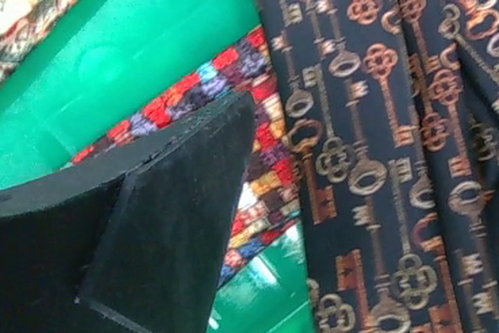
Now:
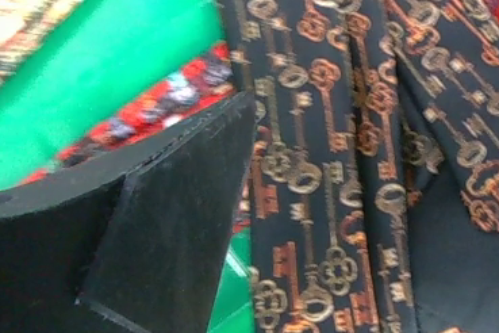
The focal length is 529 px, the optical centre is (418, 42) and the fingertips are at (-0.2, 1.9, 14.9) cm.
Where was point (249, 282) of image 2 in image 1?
[308, 296]
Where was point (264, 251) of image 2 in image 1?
[324, 261]
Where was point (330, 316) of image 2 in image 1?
out of view
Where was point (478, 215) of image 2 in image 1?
out of view
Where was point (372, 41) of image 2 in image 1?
[431, 25]
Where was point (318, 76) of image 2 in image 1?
[375, 63]
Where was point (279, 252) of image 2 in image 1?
[342, 262]
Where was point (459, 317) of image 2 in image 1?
out of view
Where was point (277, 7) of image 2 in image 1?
out of view
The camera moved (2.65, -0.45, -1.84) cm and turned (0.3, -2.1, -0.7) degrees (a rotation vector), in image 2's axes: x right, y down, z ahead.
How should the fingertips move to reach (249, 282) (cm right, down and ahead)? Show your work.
Same point in image 1: (308, 296)
Lens distortion: small
With the camera's turn undone = (308, 296) rotated by (-0.3, 2.1, 0.7) degrees = (325, 296)
Disparity in x = 325 − 249 = 76 px
Pixels from centre = 325 − 418 = -93 px
Depth = (focal length × move right − pixels from centre × move ahead) / disparity = (529 × 2.65 − (-93) × (-1.84)) / 76 = (1401.85 − 171.12) / 76 = 1230.73 / 76 = 16.2 cm
Right of the camera = (x − centre x) × depth / focal length = (249 − 418) × 16.2 / 529 = -5.2 cm
Down from the camera = (y − centre y) × depth / focal length = (282 − 42) × 16.2 / 529 = 7.3 cm
From the fingertips = (right, down, depth) − fingertips = (-5.2, 7.3, 16.2) − (-0.2, 1.9, 14.9) = (-5.0, 5.4, 1.3) cm
Would closing now pinch that exact spot? no
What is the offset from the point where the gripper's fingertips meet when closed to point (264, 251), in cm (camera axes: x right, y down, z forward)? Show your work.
Same point in image 1: (324, 261)
Lens distortion: small
With the camera's turn undone = (324, 261) rotated by (-0.3, 2.1, 0.7) degrees = (341, 262)
Disparity in x = 341 − 264 = 77 px
Pixels from centre = 341 − 418 = -77 px
Depth = (focal length × move right − pixels from centre × move ahead) / disparity = (529 × 2.65 − (-77) × (-1.84)) / 77 = (1401.85 − 141.68) / 77 = 1260.17 / 77 = 16.4 cm
Right of the camera = (x − centre x) × depth / focal length = (264 − 418) × 16.4 / 529 = -4.8 cm
Down from the camera = (y − centre y) × depth / focal length = (251 − 42) × 16.4 / 529 = 6.5 cm
From the fingertips = (right, down, depth) − fingertips = (-4.8, 6.5, 16.4) − (-0.2, 1.9, 14.9) = (-4.6, 4.6, 1.5) cm
Would closing now pinch that exact spot? no
